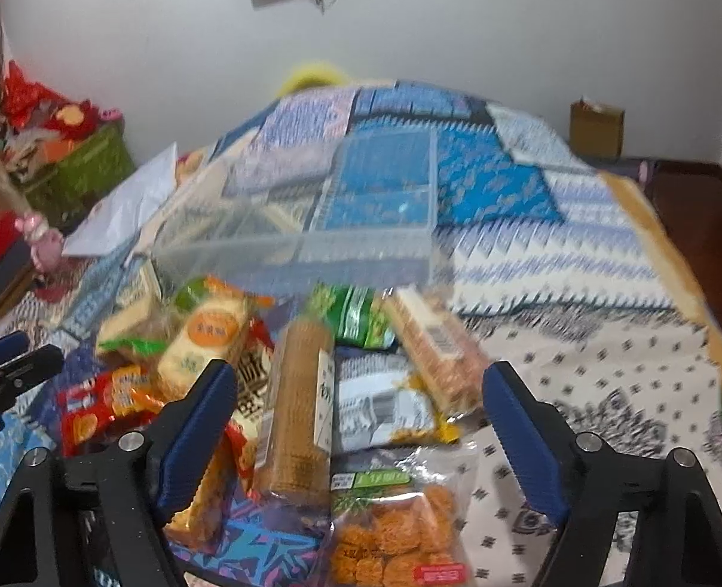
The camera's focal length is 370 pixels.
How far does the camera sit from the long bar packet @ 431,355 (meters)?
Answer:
0.203 m
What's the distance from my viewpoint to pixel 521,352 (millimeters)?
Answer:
217 mm
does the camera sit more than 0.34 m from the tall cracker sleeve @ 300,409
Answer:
no
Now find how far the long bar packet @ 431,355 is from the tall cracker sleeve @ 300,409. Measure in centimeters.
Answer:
7.8 cm
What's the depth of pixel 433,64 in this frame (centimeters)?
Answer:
118.0 cm
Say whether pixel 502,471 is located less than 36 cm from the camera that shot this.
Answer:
yes
